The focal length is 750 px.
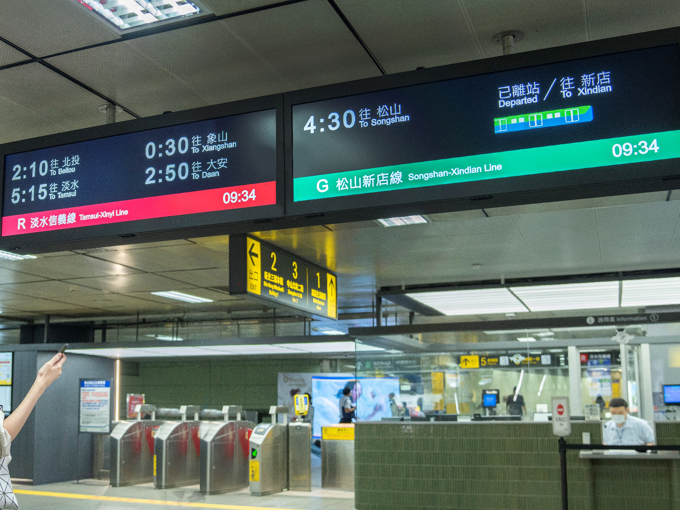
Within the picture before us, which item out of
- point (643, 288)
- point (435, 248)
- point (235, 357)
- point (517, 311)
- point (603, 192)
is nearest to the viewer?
point (603, 192)

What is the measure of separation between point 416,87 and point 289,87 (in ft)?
3.13

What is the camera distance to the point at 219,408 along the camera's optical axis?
18.5 meters

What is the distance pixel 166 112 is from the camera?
401 cm

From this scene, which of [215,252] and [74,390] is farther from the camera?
[74,390]

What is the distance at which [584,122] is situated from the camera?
120 inches

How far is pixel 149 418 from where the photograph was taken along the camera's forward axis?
14030mm

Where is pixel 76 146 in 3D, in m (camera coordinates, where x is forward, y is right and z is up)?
(3.77, -1.36, 0.56)

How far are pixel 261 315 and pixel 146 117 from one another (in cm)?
1041

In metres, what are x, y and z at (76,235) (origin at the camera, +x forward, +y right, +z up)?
(3.68, -1.33, 0.10)

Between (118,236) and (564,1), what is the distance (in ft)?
7.48

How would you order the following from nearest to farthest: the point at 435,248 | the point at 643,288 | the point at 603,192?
1. the point at 603,192
2. the point at 435,248
3. the point at 643,288

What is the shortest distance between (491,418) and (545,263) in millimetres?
1839

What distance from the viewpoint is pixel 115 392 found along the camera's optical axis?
43.5ft

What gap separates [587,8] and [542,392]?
19.4 ft

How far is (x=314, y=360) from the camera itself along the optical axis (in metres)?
18.6

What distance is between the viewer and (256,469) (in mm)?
11131

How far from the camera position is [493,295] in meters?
10.4

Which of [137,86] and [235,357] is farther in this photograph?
[235,357]

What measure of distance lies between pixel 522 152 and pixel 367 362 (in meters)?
6.05

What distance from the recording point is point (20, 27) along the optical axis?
3.24 m

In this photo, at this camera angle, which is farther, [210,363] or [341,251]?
[210,363]

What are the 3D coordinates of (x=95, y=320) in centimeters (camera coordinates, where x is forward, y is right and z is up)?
(1398, -467, -125)
